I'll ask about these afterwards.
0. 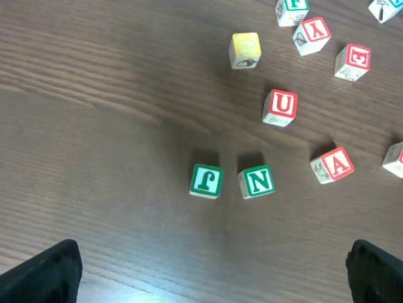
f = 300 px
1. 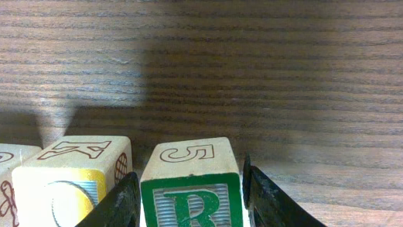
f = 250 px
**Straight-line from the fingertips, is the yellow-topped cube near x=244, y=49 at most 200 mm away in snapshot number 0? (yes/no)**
No.

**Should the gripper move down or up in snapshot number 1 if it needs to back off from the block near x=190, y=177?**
Down.

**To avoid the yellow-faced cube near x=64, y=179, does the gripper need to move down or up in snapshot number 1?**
Down.

